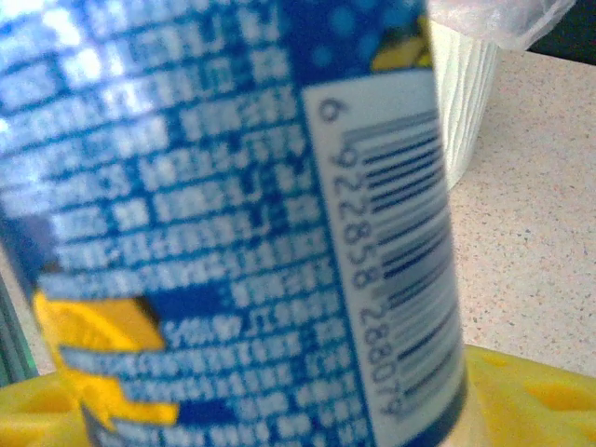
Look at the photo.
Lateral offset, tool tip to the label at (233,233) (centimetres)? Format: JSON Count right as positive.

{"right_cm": -1.0}

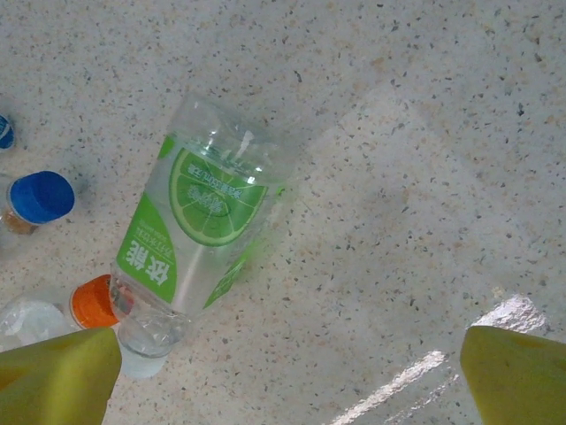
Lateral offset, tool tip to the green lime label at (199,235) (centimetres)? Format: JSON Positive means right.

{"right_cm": -4.0}

